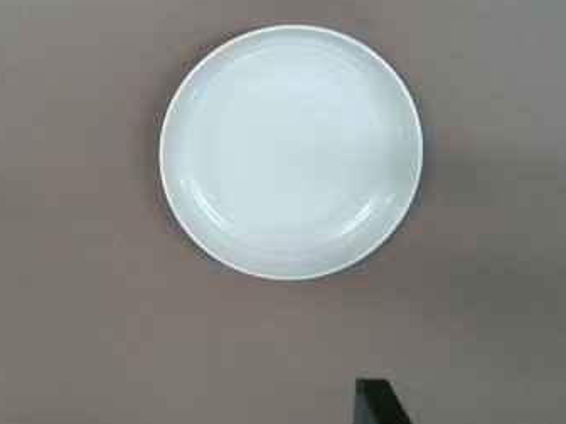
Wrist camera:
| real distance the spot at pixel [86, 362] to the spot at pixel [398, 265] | 28.1 cm |
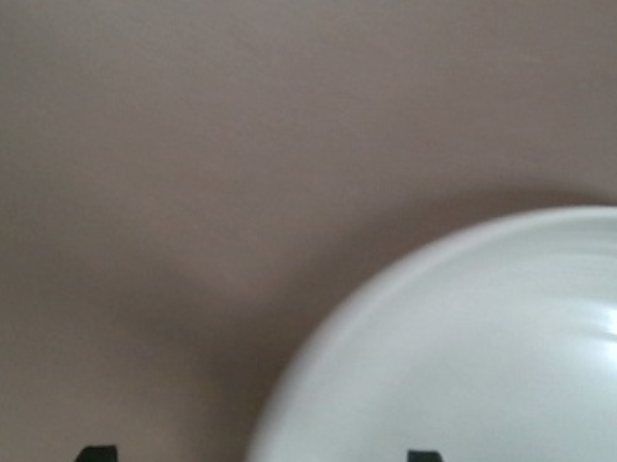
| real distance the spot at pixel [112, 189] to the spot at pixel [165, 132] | 2.5 cm |
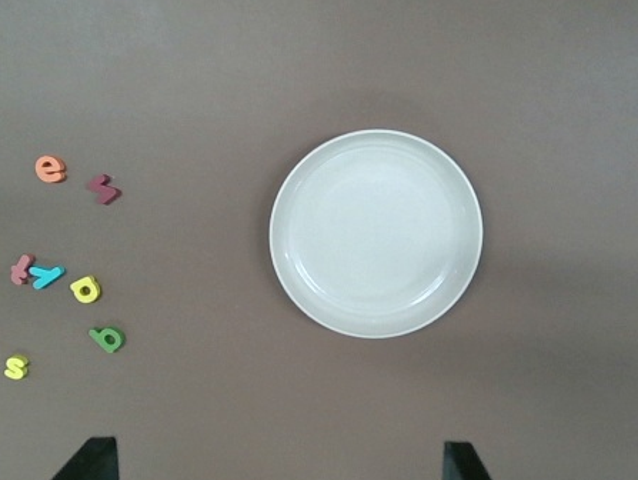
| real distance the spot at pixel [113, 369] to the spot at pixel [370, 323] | 27.9 cm |
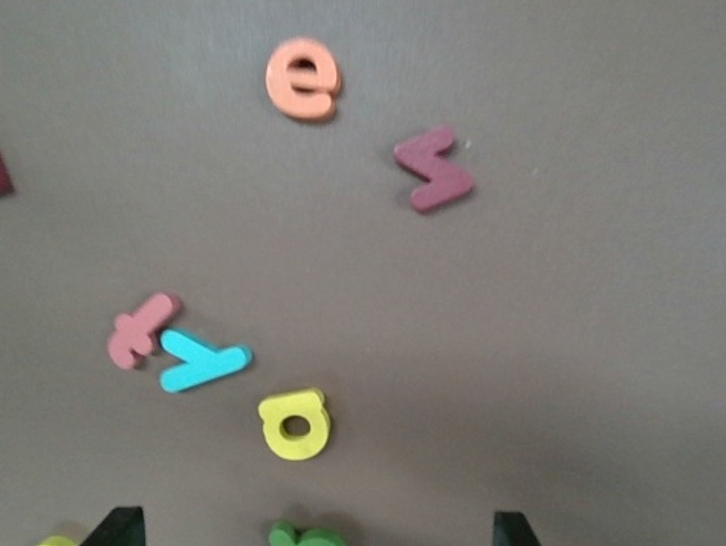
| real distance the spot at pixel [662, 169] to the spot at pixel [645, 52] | 4.0 cm |
